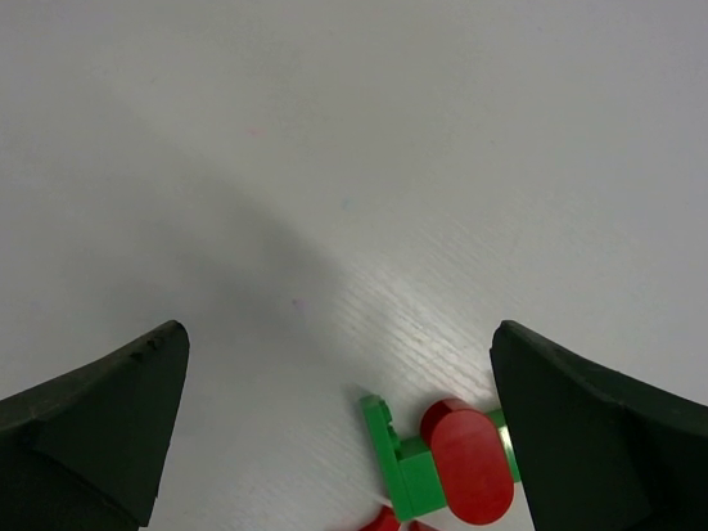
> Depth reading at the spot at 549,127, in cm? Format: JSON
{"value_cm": 32.2}
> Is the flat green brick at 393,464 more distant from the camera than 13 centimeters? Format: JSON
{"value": true}
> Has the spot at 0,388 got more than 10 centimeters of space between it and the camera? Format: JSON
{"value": true}
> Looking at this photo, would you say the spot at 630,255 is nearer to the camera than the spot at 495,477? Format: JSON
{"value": false}
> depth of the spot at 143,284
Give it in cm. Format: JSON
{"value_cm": 30.1}
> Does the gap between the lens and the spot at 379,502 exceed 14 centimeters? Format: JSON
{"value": true}
